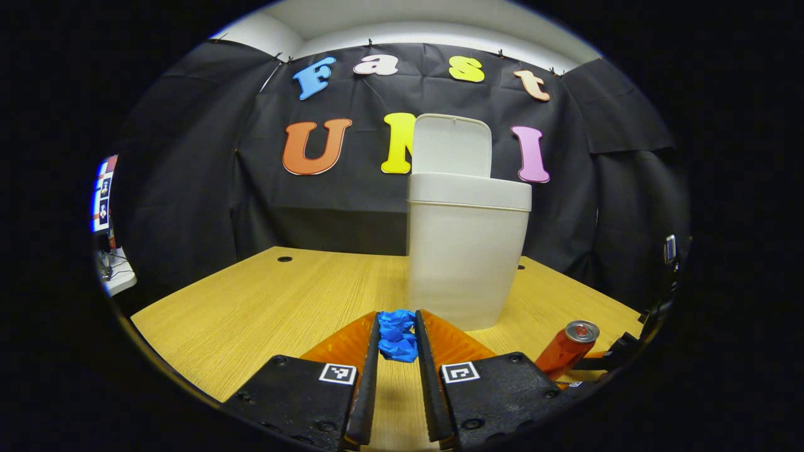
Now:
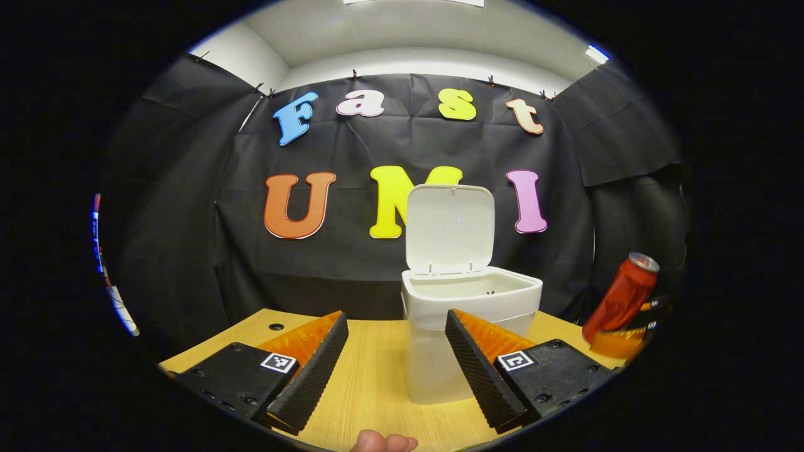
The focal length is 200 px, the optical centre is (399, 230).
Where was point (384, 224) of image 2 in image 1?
[395, 161]
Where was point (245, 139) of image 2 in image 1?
[266, 97]
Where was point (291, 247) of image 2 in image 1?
[307, 183]
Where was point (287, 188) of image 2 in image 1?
[306, 132]
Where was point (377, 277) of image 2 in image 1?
[386, 207]
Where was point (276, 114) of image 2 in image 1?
[296, 76]
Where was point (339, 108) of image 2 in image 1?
[356, 68]
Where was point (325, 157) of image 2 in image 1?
[342, 107]
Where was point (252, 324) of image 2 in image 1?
[260, 258]
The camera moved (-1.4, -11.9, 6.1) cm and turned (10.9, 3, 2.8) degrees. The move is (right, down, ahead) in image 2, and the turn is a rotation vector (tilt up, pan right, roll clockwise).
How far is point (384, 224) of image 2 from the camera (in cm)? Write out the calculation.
In image 1: (395, 161)
Lens distortion: too large to triangulate
Depth by eye ≈ 67.1 cm
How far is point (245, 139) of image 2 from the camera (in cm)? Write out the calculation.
In image 1: (266, 97)
Lens distortion: too large to triangulate
Depth by eye ≈ 63.6 cm
